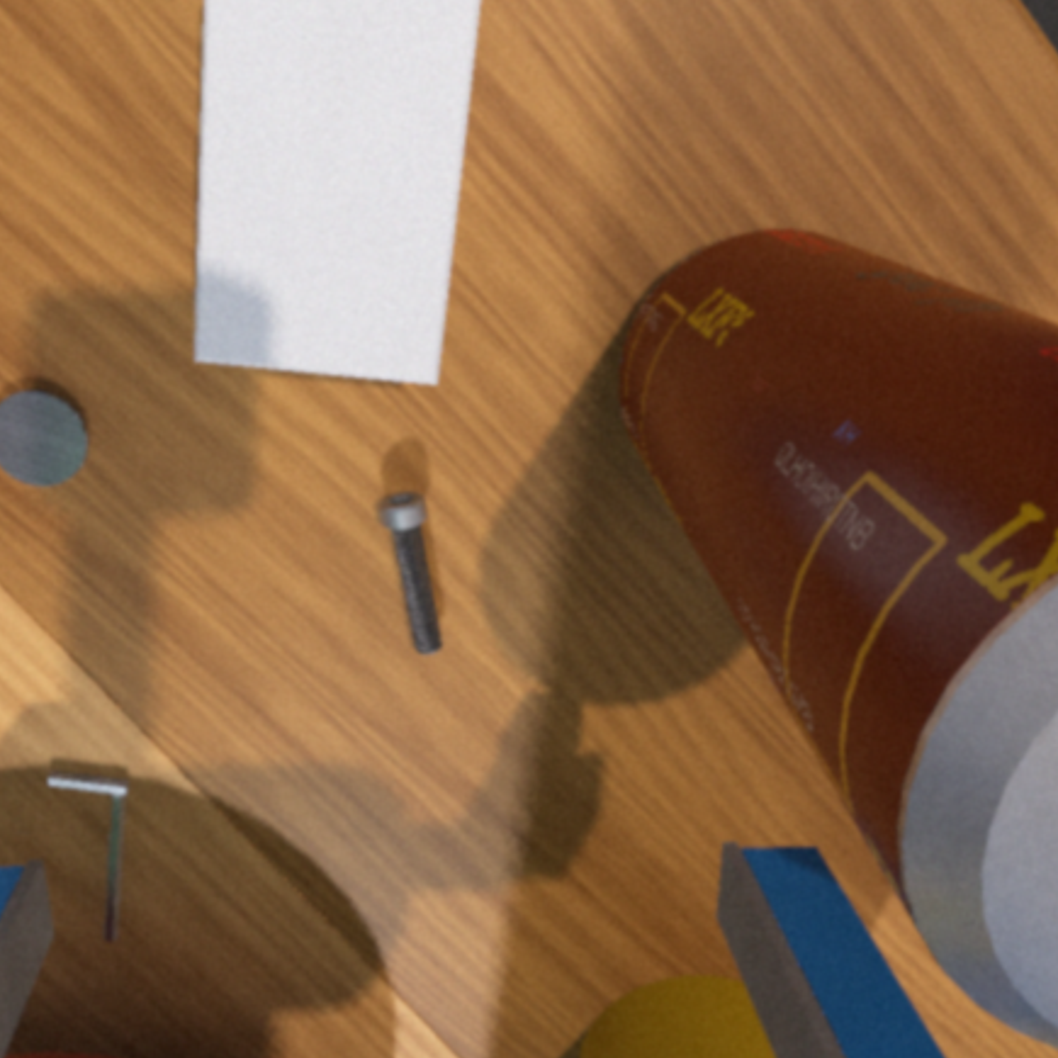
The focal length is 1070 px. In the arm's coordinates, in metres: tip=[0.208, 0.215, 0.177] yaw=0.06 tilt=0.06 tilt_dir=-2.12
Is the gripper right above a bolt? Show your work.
Bolt: at (414, 565)
Going straight down, the gripper lands at: (398, 585)
Error right in the image ≈ 0.004 m
Error up in the image ≈ 0.008 m
Image right, in the arm's axes = (cos(yaw), sin(yaw)) = (cos(0.06), sin(0.06)) = (0.998, 0.060)
Image up, in the arm's axes = (-sin(yaw), cos(yaw)) = (-0.060, 0.998)
Move = error right · image right + error up · image up = 0.004 · (0.998, 0.060) + 0.008 · (-0.060, 0.998) = (0.004, 0.008) m
Target = tip + move = (0.208, 0.215) + (0.004, 0.008) = (0.212, 0.223) m
Distance to move = √(0.004² + 0.008²) = 0.009 m
Lined up (within 0.02 m)? 0.009 < 0.02, so yes
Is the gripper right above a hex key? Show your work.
Hex key: at (115, 835)
Going straight down, the gripper lands at: (398, 585)
Error right in the image ≈ -0.064 m
Error up in the image ≈ -0.059 m
Image right, in the arm's axes = (cos(yaw), sin(yaw)) = (cos(0.06), sin(0.06)) = (0.998, 0.060)
Image up, in the arm's axes = (-sin(yaw), cos(yaw)) = (-0.060, 0.998)
Move = error right · image right + error up · image up = -0.064 · (0.998, 0.060) + (-0.059) · (-0.060, 0.998) = (-0.060, -0.063) m
Target = tip + move = (0.208, 0.215) + (-0.060, -0.063) = (0.148, 0.152) m
Distance to move = √((-0.060)² + (-0.063)²) = 0.087 m
Lined up (within 0.02 m)? 0.087 ≥ 0.02, so no
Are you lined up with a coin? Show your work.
Coin: at (37, 436)
Going straight down, the gripper lands at: (398, 585)
Error right in the image ≈ -0.069 m
Error up in the image ≈ 0.034 m
Image right, in the arm's axes = (cos(yaw), sin(yaw)) = (cos(0.06), sin(0.06)) = (0.998, 0.060)
Image up, in the arm's axes = (-sin(yaw), cos(yaw)) = (-0.060, 0.998)
Move = error right · image right + error up · image up = -0.069 · (0.998, 0.060) + 0.034 · (-0.060, 0.998) = (-0.071, 0.030) m
Target = tip + move = (0.208, 0.215) + (-0.071, 0.030) = (0.137, 0.245) m
Distance to move = √((-0.071)² + 0.030²) = 0.077 m
Lined up (within 0.02 m)? 0.077 ≥ 0.02, so no
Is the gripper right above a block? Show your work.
Block: at (331, 154)
Going straight down, the gripper lands at: (398, 585)
Error right in the image ≈ -0.007 m
Error up in the image ≈ 0.087 m
Image right, in the arm's axes = (cos(yaw), sin(yaw)) = (cos(0.06), sin(0.06)) = (0.998, 0.060)
Image up, in the arm's axes = (-sin(yaw), cos(yaw)) = (-0.060, 0.998)
Move = error right · image right + error up · image up = -0.007 · (0.998, 0.060) + 0.087 · (-0.060, 0.998) = (-0.012, 0.086) m
Target = tip + move = (0.208, 0.215) + (-0.012, 0.086) = (0.196, 0.301) m
Distance to move = √((-0.012)² + 0.086²) = 0.087 m
Lined up (within 0.02 m)? 0.087 ≥ 0.02, so no
